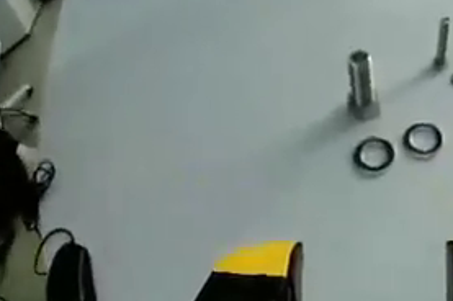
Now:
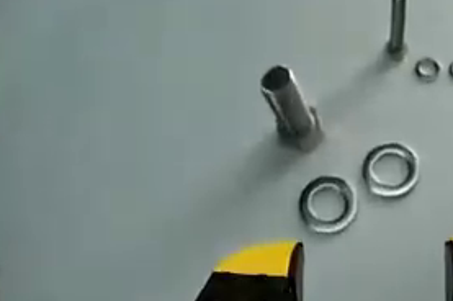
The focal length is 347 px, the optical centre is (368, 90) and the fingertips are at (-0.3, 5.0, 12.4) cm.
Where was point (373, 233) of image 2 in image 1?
[406, 180]
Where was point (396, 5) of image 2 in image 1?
[442, 29]
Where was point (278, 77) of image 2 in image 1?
[360, 57]
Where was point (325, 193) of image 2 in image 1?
[374, 148]
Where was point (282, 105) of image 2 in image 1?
[360, 75]
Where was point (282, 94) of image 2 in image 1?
[362, 66]
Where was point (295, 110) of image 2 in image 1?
[366, 83]
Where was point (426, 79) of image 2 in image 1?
out of view
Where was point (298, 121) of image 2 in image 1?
[366, 92]
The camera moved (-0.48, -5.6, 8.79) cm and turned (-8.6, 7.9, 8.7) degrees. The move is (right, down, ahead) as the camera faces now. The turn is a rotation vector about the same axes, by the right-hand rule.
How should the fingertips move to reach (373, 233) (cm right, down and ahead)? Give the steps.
Match in image 1: (406, 180)
Lens distortion: small
With the camera's turn undone = (406, 180) rotated by (8.6, -7.9, -8.7) degrees = (367, 123)
Shift in y = 123 - 233 = -110 px
Pixels from centre = 123 - 90 = 33 px
Depth = (focal length * move down - pixels from centre * move ahead) / shift = (347 * (-5.6) - 33 * 8.79) / (-110) = (-1943.2 - 290.07) / (-110) = -2233.27 / (-110) = 20.3 cm
Right of the camera ~ 0.3 cm
Down from the camera ~ 8.8 cm
From the fingertips = (right, down, depth) - fingertips = (0.3, 8.8, 20.3) - (-0.3, 5.0, 12.4) = (0.6, 3.8, 7.9) cm
Between the fingers? no
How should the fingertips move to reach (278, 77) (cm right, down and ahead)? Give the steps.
Match in image 1: (360, 57)
Lens distortion: small
With the camera's turn undone = (360, 57) rotated by (8.6, -7.9, -8.7) degrees = (302, 8)
Shift in y = 8 - 77 = -69 px
Pixels from centre = 8 - 90 = -82 px
Depth = (focal length * move down - pixels from centre * move ahead) / shift = (347 * (-5.6) - (-82) * 8.79) / (-69) = (-1943.2 - (-720.78)) / (-69) = -1222.42 / (-69) = 17.7 cm
Right of the camera = (x - centre x) * depth / focal length = (278 - 368) * 17.7 / 347 = -4.6 cm
Down from the camera = (y - centre y) * depth / focal length = (77 - 90) * 17.7 / 347 = -0.7 cm
From the fingertips = (right, down, depth) - fingertips = (-4.6, -0.7, 17.7) - (-0.3, 5.0, 12.4) = (-4.3, -5.7, 5.3) cm
Between the fingers? no
